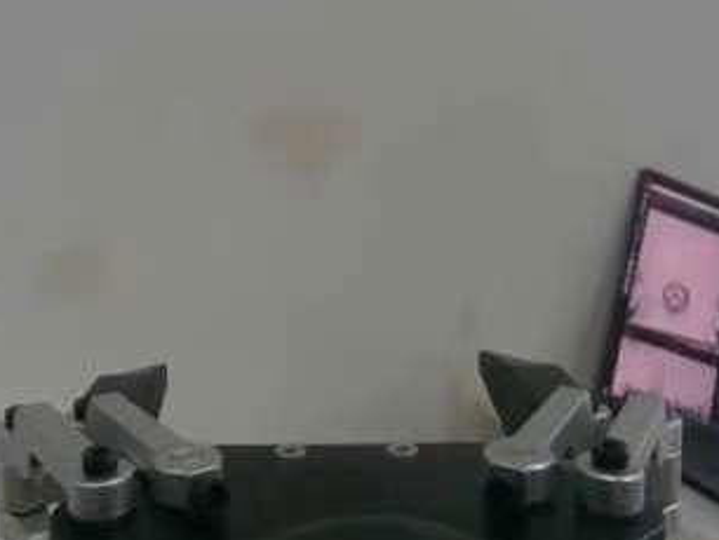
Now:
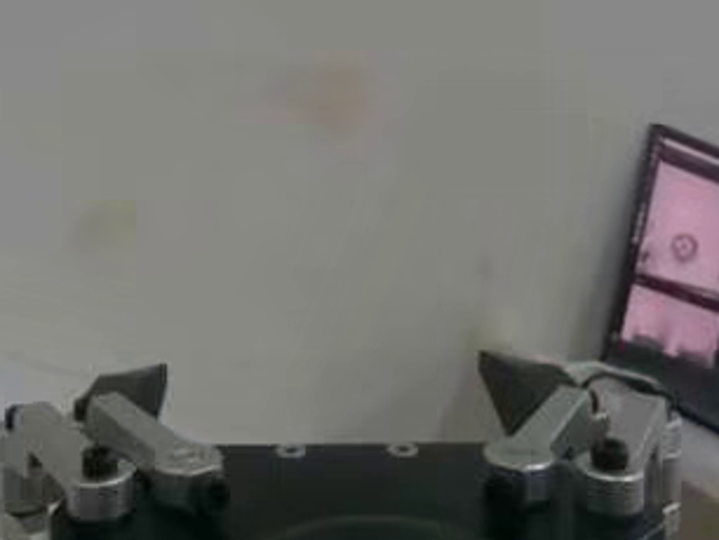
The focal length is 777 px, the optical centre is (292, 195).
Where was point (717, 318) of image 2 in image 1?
[711, 371]
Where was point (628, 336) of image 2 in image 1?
[618, 390]
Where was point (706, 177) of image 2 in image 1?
[696, 224]
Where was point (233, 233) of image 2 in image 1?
[206, 280]
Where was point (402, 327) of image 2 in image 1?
[383, 379]
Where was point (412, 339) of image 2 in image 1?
[392, 391]
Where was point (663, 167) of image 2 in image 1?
[653, 214]
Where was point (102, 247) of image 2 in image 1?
[68, 293]
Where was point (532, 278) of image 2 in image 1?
[517, 328]
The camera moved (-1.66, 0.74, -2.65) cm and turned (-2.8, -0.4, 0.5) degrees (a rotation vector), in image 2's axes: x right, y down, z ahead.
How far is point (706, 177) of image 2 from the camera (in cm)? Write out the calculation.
In image 1: (696, 224)
Lens distortion: small
Corrected for the turn = (696, 224) rotated by (2.8, 0.4, -0.5) degrees = (703, 182)
Disparity in y = 182 - 177 = 5 px, too small to triangulate
Depth ≈ 80.9 cm
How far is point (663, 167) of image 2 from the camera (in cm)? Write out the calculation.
In image 1: (653, 214)
Lens distortion: small
Corrected for the turn = (653, 214) rotated by (2.8, 0.4, -0.5) degrees = (660, 173)
Disparity in y = 173 - 167 = 6 px, too small to triangulate
Depth ≈ 80.1 cm
